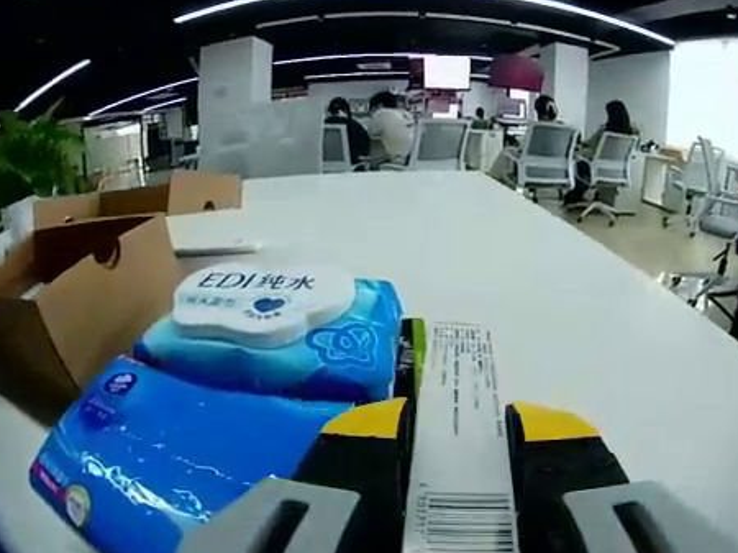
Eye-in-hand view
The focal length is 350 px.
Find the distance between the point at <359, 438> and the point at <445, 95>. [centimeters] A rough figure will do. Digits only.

369

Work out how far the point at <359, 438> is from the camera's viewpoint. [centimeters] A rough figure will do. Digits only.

9

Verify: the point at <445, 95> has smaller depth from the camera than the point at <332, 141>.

no

